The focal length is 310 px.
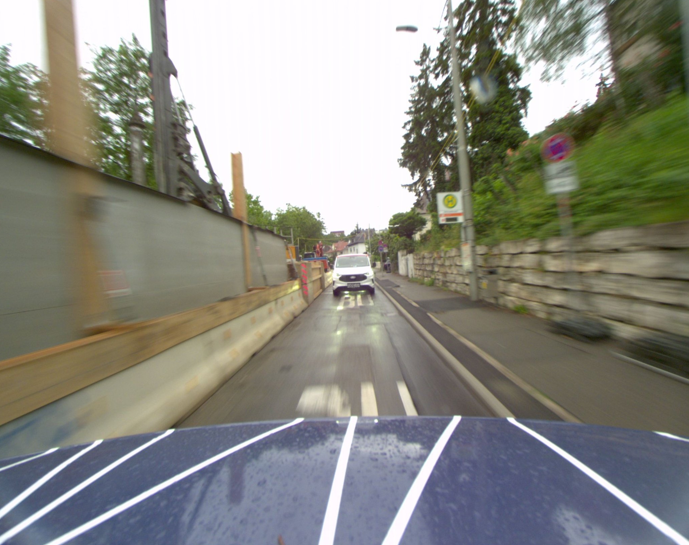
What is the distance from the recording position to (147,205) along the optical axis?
379 cm

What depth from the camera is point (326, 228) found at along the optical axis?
67.1 m

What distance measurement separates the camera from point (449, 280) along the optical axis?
1220 centimetres

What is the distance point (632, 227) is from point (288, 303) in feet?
25.1

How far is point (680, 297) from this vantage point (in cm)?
339

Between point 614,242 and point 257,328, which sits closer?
point 614,242

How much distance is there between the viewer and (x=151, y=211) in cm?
386

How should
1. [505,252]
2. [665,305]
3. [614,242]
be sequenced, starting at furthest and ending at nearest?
1. [505,252]
2. [614,242]
3. [665,305]

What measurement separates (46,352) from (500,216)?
10798 millimetres

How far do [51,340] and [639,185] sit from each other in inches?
311

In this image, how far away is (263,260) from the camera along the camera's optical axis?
8.18 metres

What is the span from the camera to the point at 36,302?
8.11 ft

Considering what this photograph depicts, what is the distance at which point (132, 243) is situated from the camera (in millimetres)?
3525

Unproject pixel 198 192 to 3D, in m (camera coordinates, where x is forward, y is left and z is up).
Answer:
(14.28, 6.74, 3.72)

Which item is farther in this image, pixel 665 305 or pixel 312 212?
pixel 312 212

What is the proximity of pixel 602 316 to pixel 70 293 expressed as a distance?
258 inches

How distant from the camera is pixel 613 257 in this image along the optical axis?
14.7 feet

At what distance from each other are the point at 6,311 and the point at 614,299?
6.71 meters

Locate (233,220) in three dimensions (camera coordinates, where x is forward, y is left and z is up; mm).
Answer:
(6816, 2446, 1150)

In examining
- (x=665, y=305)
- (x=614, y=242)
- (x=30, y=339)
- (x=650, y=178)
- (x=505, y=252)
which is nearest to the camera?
(x=30, y=339)

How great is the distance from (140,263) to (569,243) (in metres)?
6.69

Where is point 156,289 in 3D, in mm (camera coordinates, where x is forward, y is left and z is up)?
(3880, 2321, -203)

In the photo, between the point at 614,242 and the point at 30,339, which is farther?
the point at 614,242
